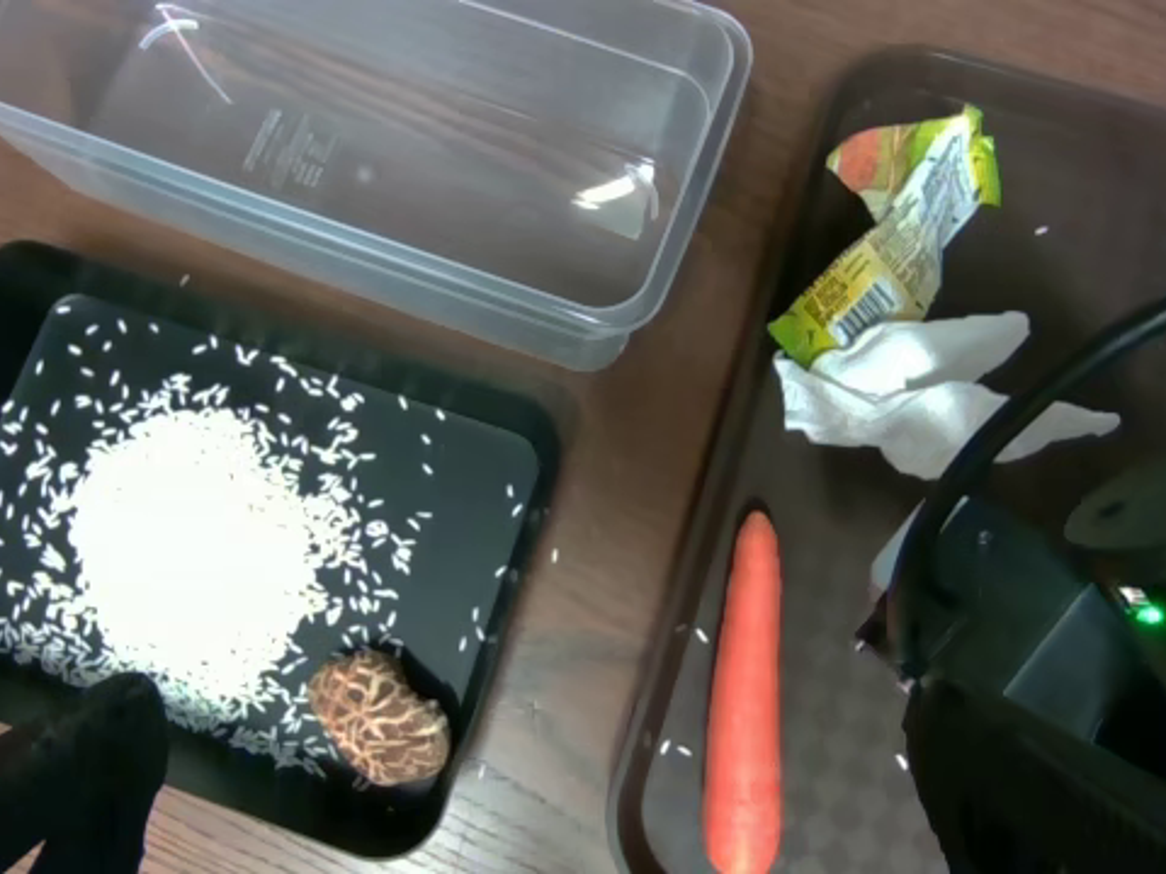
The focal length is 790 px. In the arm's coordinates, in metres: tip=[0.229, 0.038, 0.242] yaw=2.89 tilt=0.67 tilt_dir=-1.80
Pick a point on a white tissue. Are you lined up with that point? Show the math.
White tissue: pixel (890, 392)
Where the gripper would land, going straight down: (547, 638)
Offset right in the image: about 0.141 m
Offset up in the image: about 0.102 m
Image right, in the arm's axes = (cos(yaw), sin(yaw)) = (cos(2.89), sin(2.89)) = (-0.969, 0.249)
Image up, in the arm's axes = (-sin(yaw), cos(yaw)) = (-0.249, -0.969)
Move = offset right * image right + offset up * image up = 0.141 * (-0.969, 0.249) + 0.102 * (-0.249, -0.969) = (-0.162, -0.064) m
Goal = tip + move = (0.229, 0.038) + (-0.162, -0.064) = (0.067, -0.026) m
Distance to move = sqrt((-0.162)^2 + (-0.064)^2) = 0.174 m
Lined up (within 0.02 m)? 0.174 >= 0.02, so no
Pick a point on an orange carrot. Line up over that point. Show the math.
Orange carrot: pixel (744, 693)
Where the gripper would land, going straight down: (547, 638)
Offset right in the image: about 0.078 m
Offset up in the image: about -0.019 m
Image right, in the arm's axes = (cos(yaw), sin(yaw)) = (cos(2.89), sin(2.89)) = (-0.969, 0.249)
Image up, in the arm's axes = (-sin(yaw), cos(yaw)) = (-0.249, -0.969)
Move = offset right * image right + offset up * image up = 0.078 * (-0.969, 0.249) + (-0.019) * (-0.249, -0.969) = (-0.071, 0.038) m
Goal = tip + move = (0.229, 0.038) + (-0.071, 0.038) = (0.158, 0.076) m
Distance to move = sqrt((-0.071)^2 + 0.038^2) = 0.081 m
Already lined up (within 0.02 m)? 0.081 >= 0.02, so no
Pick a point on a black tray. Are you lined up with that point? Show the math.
Black tray: pixel (372, 824)
Where the gripper would land, going straight down: (547, 638)
Offset right in the image: about -0.071 m
Offset up in the image: about -0.075 m
Image right, in the arm's axes = (cos(yaw), sin(yaw)) = (cos(2.89), sin(2.89)) = (-0.969, 0.249)
Image up, in the arm's axes = (-sin(yaw), cos(yaw)) = (-0.249, -0.969)
Move = offset right * image right + offset up * image up = -0.071 * (-0.969, 0.249) + (-0.075) * (-0.249, -0.969) = (0.087, 0.055) m
Goal = tip + move = (0.229, 0.038) + (0.087, 0.055) = (0.316, 0.093) m
Distance to move = sqrt(0.087^2 + 0.055^2) = 0.103 m
Lined up (within 0.02 m)? 0.103 >= 0.02, so no
